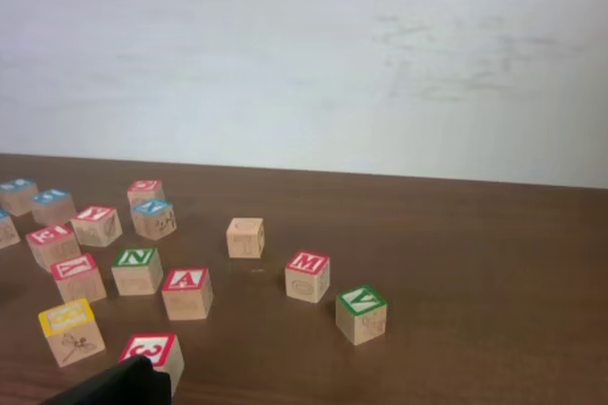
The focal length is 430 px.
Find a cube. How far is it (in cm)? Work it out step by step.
Pixel: (69, 325)
Opposite edges: (61, 306), (82, 359)
Span in pixels = √((82 - 61)² + (359 - 306)²) = 57 px
Physical span ≈ 4.1 cm
Depth = focal length × physical span / span in pixels = 430 × 4.1 / 57 = 30.9 cm
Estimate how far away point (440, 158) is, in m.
0.63
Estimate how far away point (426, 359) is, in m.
0.33
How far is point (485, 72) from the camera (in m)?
0.56
